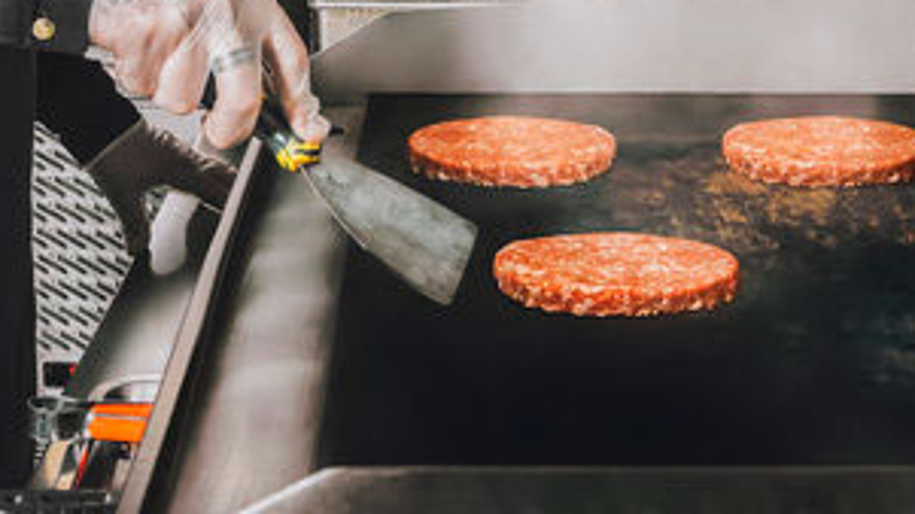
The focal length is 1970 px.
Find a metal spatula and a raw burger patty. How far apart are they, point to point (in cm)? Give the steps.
Metal spatula: at (378, 211), depth ≈ 94.9 cm
Raw burger patty: at (615, 275), depth ≈ 93.1 cm
Difference across the image ≈ 11.7 cm
Depth difference = 94.9 − 93.1 = 1.8 cm
Straight-line distance = √(difference across the image² + depth difference²) = √(11.7² + 1.8²) = 11.8 cm
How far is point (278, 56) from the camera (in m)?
0.894
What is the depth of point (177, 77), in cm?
87.2
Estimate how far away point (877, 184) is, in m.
1.068
